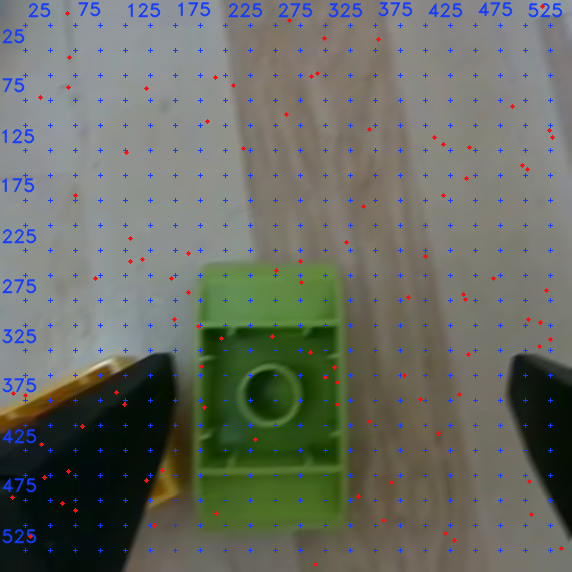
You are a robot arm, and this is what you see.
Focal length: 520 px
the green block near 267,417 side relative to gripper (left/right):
Left
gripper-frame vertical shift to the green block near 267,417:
8 millimeters down
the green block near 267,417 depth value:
111 millimeters
